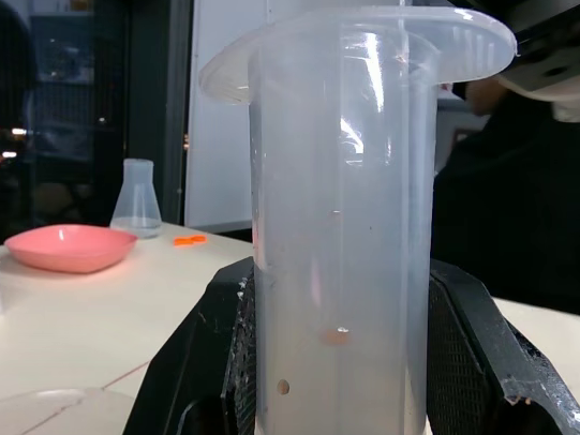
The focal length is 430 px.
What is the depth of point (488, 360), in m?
0.061
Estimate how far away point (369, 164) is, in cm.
7.3
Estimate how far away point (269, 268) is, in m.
0.082
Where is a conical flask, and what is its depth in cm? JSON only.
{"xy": [136, 212], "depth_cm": 77.0}
